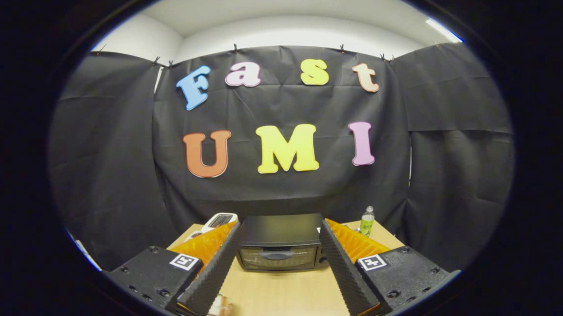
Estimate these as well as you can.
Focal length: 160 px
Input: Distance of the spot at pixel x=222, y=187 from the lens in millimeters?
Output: Roughly 860 mm.
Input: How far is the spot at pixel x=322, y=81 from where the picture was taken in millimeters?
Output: Roughly 909 mm.
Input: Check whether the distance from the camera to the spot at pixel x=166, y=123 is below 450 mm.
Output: No.
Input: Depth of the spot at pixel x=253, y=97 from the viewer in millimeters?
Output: Roughly 889 mm.
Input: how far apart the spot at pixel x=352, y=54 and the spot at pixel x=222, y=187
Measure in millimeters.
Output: Roughly 1529 mm.
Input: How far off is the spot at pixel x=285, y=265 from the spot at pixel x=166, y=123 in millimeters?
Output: Roughly 1135 mm.
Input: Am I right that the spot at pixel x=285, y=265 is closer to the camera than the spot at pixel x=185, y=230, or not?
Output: Yes.
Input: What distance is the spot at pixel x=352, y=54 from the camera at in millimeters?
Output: Roughly 933 mm.
